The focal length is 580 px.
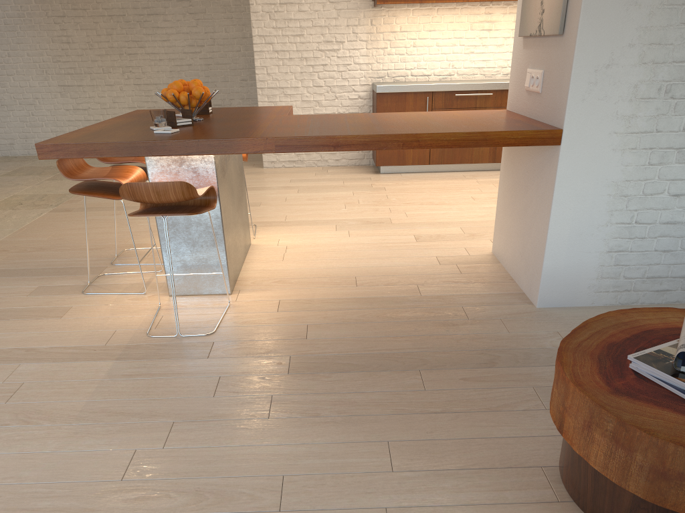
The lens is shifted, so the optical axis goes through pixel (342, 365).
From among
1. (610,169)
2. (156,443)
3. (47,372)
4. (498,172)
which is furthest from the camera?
(498,172)

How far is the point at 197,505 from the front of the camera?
73.9 inches

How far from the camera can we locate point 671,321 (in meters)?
1.97

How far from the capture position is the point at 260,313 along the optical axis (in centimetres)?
322

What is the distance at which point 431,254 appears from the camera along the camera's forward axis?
4.06 meters

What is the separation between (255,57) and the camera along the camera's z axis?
21.4 feet

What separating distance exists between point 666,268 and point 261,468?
96.3 inches

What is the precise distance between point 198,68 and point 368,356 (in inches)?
271

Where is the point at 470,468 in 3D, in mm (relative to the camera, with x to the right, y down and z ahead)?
(441, 357, 2007)

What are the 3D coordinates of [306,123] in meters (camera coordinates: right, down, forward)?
(-0.20, -1.34, 3.23)

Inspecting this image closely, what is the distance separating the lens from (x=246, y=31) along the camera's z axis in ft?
25.4

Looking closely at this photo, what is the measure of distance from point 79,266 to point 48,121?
5.57 m

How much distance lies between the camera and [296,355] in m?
2.78

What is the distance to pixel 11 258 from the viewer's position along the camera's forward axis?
4189 mm

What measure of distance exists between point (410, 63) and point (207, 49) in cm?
299

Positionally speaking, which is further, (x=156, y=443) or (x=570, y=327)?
(x=570, y=327)

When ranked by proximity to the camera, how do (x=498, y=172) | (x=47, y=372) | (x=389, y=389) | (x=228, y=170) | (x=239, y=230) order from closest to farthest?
(x=389, y=389) < (x=47, y=372) < (x=228, y=170) < (x=239, y=230) < (x=498, y=172)

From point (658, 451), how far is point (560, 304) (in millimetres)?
1918

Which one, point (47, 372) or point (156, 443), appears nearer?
point (156, 443)

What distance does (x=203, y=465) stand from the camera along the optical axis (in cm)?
206

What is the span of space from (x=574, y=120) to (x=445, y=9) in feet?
14.8

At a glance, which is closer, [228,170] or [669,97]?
[669,97]

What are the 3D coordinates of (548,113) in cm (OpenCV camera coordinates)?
(104, -127, 294)
